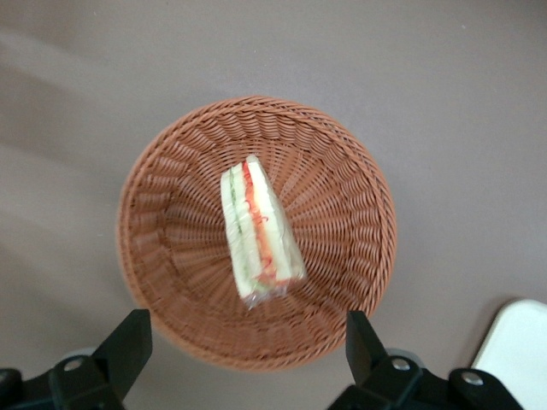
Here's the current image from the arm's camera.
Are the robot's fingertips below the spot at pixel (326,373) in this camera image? No.
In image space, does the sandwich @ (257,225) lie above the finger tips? Yes.
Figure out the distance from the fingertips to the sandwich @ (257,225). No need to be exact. 14 cm.
